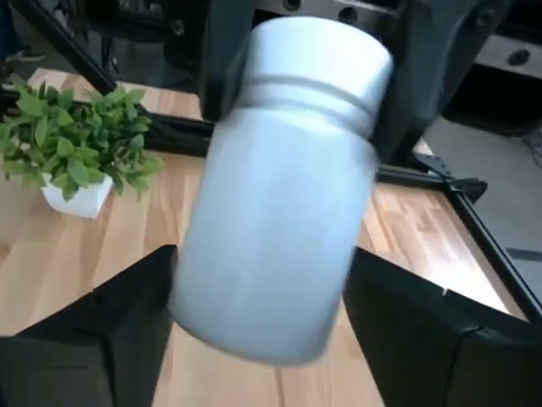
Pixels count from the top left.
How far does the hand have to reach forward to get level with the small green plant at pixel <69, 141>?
8.3 inches
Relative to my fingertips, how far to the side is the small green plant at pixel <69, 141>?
5.8 inches to the left
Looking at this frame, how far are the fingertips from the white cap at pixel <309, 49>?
2.4 inches
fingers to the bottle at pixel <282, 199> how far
1.5 inches
